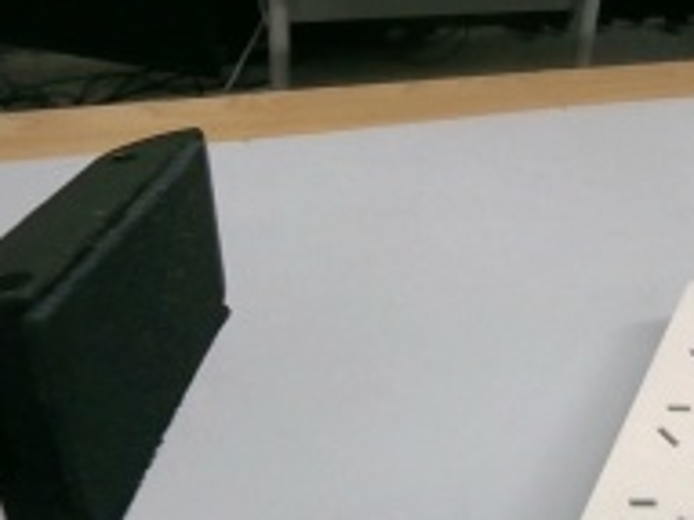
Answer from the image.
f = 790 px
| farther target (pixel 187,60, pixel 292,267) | pixel 187,60 |
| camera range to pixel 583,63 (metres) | 1.88 |
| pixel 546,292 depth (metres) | 0.34 |
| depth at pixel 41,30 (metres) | 2.01 |
